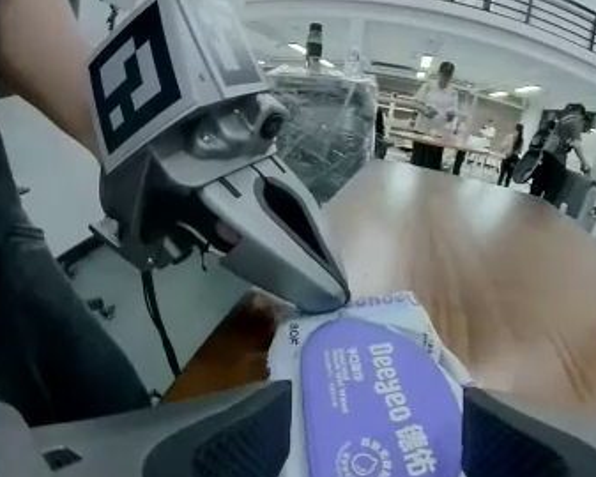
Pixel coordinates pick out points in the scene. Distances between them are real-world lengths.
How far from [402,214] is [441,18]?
469.5 cm

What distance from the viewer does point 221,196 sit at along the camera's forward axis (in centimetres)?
14.0

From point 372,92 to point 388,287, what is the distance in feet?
4.118

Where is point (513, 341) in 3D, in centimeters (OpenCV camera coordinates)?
(18.6, 9.2, 17.5)

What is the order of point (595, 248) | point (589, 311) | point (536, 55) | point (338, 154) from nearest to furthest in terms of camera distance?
point (589, 311)
point (595, 248)
point (338, 154)
point (536, 55)

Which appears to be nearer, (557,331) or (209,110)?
(209,110)

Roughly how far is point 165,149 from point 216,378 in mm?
128

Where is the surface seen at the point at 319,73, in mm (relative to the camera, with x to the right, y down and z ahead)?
(61, -737, 1120)

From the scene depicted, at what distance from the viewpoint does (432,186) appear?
603 mm

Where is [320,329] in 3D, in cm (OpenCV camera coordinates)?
(1.2, 5.2, 14.9)

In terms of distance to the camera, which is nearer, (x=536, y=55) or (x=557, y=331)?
(x=557, y=331)

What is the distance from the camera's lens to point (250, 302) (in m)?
0.216

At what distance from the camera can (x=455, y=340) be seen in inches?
7.27

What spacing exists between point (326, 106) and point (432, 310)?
1.143m

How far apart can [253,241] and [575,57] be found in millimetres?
5518

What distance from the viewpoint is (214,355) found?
170mm

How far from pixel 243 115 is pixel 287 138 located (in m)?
1.176

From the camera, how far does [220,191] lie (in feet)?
0.463

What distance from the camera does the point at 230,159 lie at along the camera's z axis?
15.5 cm

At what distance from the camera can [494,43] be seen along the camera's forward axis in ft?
9.547

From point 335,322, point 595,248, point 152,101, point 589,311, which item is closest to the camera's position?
point 152,101

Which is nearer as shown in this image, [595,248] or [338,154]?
[595,248]

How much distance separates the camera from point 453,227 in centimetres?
38.6
